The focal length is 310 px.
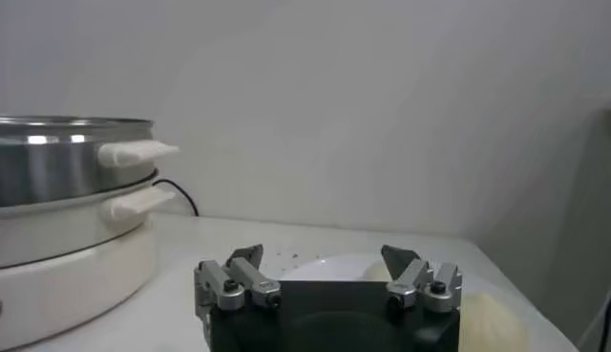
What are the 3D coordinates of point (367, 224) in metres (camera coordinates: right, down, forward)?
(0.121, 0.098, 0.655)

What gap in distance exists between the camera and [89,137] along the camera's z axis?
0.309 meters

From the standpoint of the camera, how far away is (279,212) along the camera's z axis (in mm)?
680

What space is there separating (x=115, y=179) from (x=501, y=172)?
24.73 inches

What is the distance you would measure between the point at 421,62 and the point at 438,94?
0.067 m

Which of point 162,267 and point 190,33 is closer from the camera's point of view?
point 162,267

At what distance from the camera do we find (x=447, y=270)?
0.169m

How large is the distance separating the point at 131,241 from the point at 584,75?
0.755 meters

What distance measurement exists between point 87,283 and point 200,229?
312 millimetres

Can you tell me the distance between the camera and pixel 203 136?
0.682m

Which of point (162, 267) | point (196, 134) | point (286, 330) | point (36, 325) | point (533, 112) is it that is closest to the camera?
point (286, 330)

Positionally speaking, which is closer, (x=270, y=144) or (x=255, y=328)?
(x=255, y=328)

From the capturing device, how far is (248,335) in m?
0.125

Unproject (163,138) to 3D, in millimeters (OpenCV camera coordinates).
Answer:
(-326, -87, 698)

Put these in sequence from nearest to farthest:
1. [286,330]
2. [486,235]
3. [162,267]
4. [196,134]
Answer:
[286,330] → [162,267] → [486,235] → [196,134]

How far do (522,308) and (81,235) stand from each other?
1.658 feet

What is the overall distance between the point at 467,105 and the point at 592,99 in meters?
0.206

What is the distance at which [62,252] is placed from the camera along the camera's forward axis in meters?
0.308

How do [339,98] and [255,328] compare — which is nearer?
[255,328]

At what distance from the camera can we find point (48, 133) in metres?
0.282

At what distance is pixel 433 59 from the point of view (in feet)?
1.877

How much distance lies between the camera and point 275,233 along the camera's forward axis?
2.078 feet

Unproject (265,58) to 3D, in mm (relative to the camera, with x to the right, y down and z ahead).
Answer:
(-88, -239, 632)
